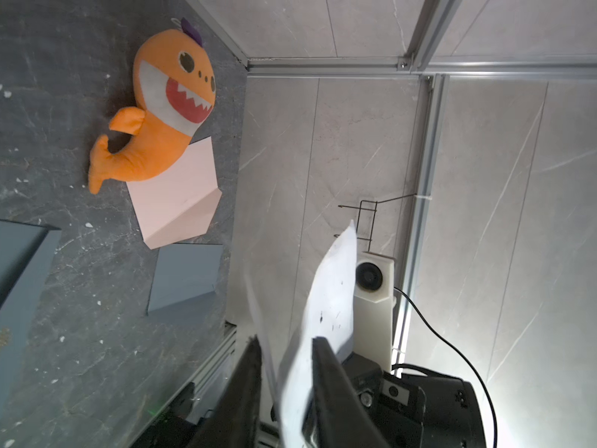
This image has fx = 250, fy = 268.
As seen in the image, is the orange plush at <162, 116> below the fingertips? No
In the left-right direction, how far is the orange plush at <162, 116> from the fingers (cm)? Left 16.5 cm
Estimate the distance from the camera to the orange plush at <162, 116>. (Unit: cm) 33.1 cm
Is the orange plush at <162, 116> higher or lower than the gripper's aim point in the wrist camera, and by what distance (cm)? Up 4.7 cm
